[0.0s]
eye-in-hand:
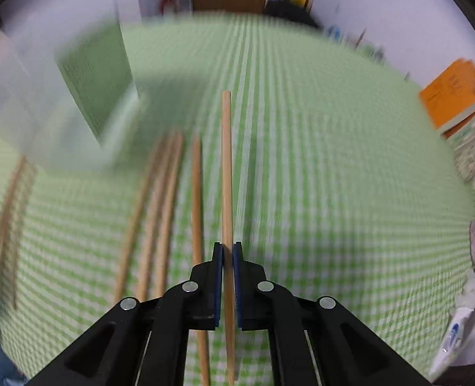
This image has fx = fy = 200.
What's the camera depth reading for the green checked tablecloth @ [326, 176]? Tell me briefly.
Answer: Roughly 18.8 centimetres.
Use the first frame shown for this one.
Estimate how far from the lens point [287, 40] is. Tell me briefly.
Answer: About 30.8 centimetres.
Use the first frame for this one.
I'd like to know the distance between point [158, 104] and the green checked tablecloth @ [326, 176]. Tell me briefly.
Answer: Just about 20.5 centimetres.
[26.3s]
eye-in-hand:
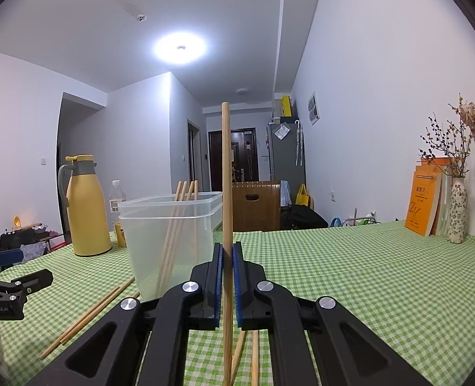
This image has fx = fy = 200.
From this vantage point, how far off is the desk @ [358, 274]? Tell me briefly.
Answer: Somewhere near 32.7 centimetres.
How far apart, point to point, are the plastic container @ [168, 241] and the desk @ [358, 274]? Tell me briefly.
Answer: Around 36.4 centimetres, point to point.
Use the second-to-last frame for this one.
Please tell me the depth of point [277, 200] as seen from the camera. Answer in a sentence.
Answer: Point [277, 200] sits about 17.4 centimetres away.
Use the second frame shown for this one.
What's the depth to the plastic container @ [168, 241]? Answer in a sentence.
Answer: I'd estimate 25.3 centimetres.
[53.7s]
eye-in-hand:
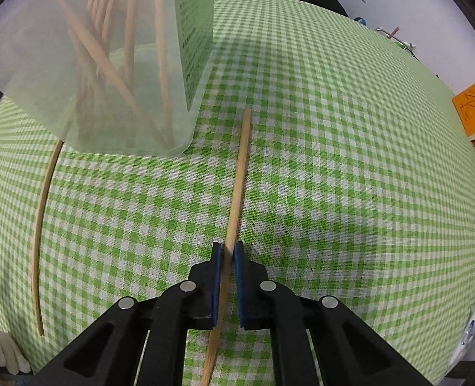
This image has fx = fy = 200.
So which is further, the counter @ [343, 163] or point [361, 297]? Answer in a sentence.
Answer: The counter @ [343, 163] is deeper.
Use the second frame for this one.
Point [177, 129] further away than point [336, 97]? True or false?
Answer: true
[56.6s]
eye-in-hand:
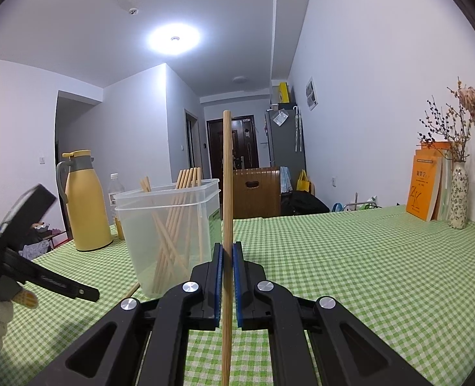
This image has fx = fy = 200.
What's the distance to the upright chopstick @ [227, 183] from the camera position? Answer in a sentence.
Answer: Its depth is about 13.8 centimetres.
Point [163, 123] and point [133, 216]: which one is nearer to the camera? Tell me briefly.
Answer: Closer: point [133, 216]
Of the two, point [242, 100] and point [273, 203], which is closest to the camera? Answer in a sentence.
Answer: It's point [273, 203].
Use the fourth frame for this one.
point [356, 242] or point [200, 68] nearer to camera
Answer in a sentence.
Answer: Point [356, 242] is closer.
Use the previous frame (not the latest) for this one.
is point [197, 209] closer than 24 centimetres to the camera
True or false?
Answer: true
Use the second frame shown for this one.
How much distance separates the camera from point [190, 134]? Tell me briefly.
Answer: 379.5 centimetres from the camera.
